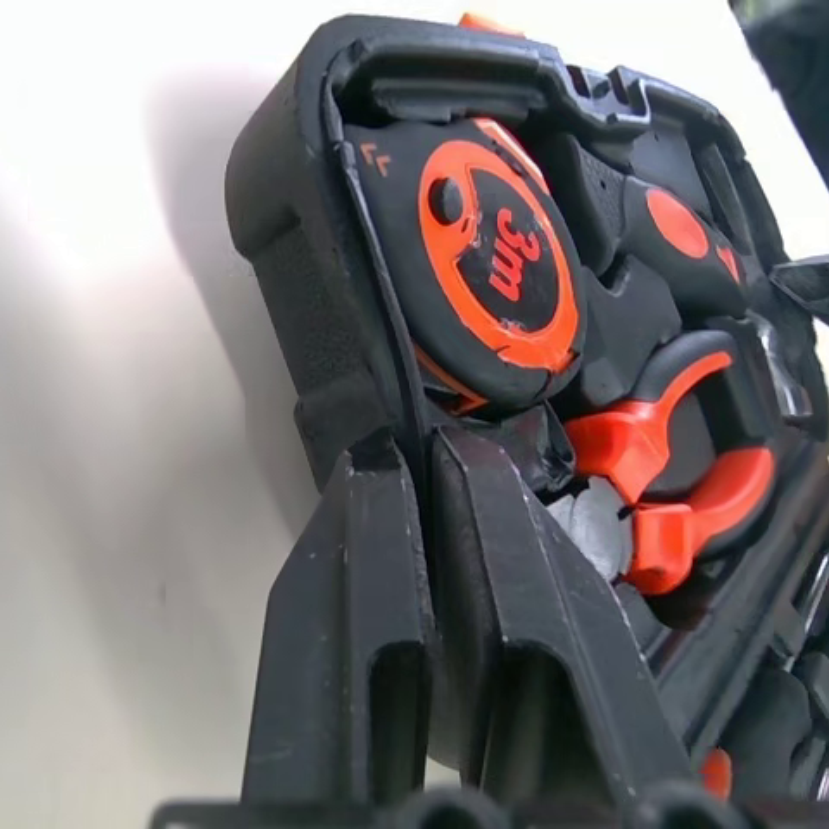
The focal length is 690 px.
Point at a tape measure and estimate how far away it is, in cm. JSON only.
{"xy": [480, 254], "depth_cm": 11.5}
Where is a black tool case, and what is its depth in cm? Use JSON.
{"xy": [529, 664], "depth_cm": 6.0}
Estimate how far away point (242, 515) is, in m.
0.119
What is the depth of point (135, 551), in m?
0.106
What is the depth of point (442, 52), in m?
0.122
